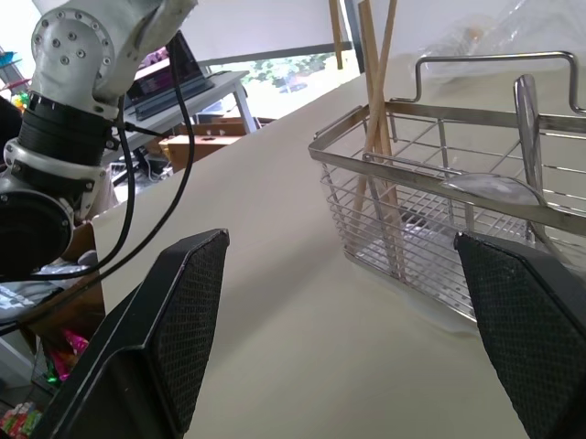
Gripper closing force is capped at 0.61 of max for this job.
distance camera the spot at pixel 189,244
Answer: 82 mm
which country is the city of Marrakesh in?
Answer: Morocco
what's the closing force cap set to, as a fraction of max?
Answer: 0.61 of max
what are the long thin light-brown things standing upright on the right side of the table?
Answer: wooden chopsticks or sticks
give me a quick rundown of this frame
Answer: A gripper with two black fingers is over a light tabletop facing a metal wire basket holding utensils, with part of a robot arm at left and a laptop in the background.
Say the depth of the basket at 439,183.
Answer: 195 mm
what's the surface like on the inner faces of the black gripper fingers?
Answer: They have a fine, mesh-like textured pattern.
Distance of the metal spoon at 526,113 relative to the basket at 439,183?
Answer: 68 mm
